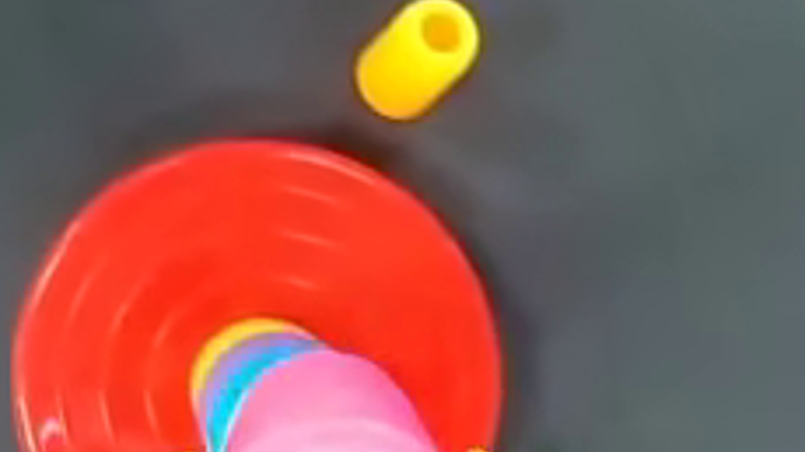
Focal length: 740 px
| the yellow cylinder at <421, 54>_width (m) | 0.030 |
